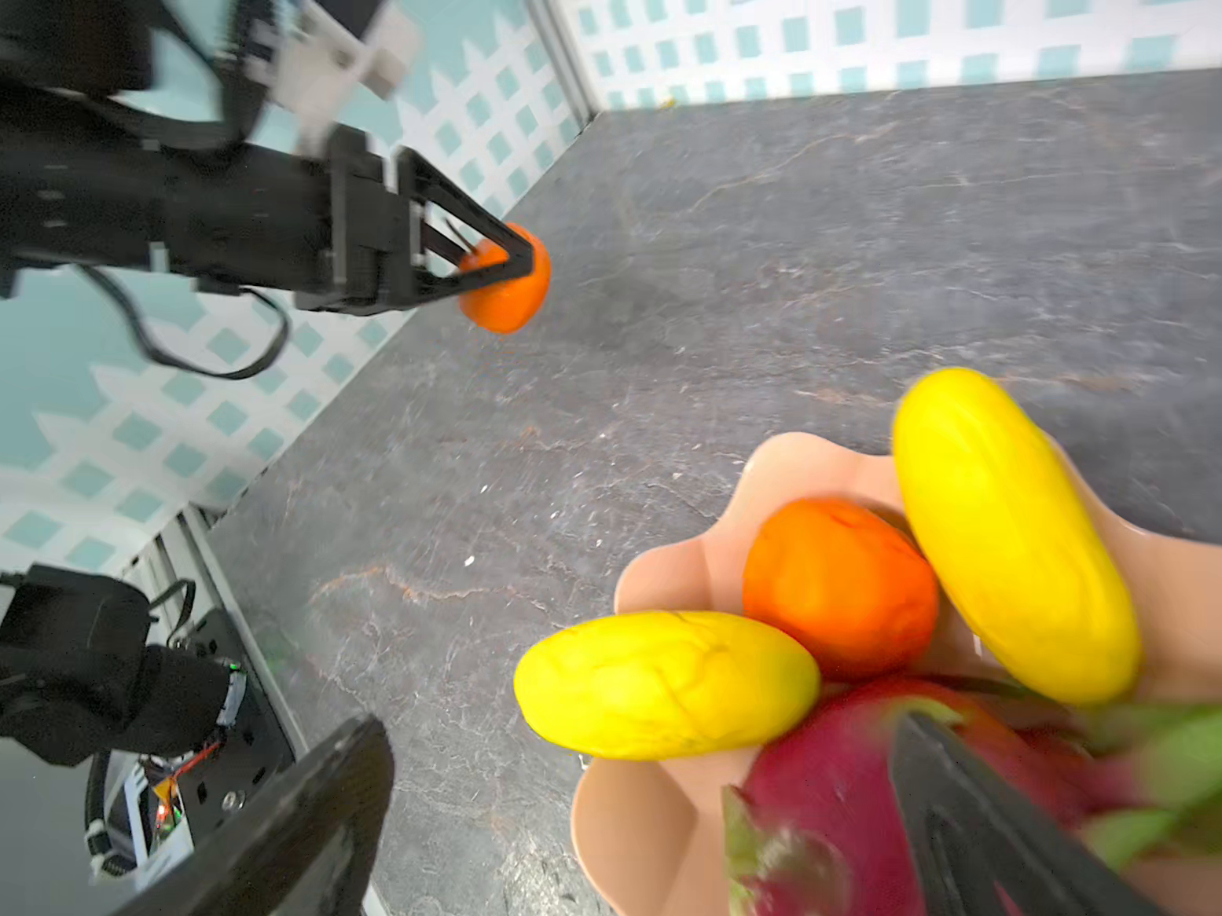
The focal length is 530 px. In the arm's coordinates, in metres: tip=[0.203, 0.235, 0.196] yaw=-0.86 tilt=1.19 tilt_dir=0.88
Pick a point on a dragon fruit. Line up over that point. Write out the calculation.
Dragon fruit: pixel (821, 784)
Spot straight below the gripper: (759, 821)
Gap right in the image ~ 0.021 m
Gap up in the image ~ 0.008 m
Image right, in the arm's axes = (cos(yaw), sin(yaw)) = (cos(-0.86), sin(-0.86)) = (0.652, -0.758)
Image up, in the arm's axes = (-sin(yaw), cos(yaw)) = (0.758, 0.652)
Move = gap right * image right + gap up * image up = 0.021 * (0.652, -0.758) + 0.008 * (0.758, 0.652) = (0.020, -0.011) m
Target = tip + move = (0.203, 0.235) + (0.020, -0.011) = (0.223, 0.224) m
Length of the move = sqrt(0.020**2 + (-0.011)**2) = 0.023 m
Lined up to begin with (within 0.02 m)? 0.023 >= 0.02, so no
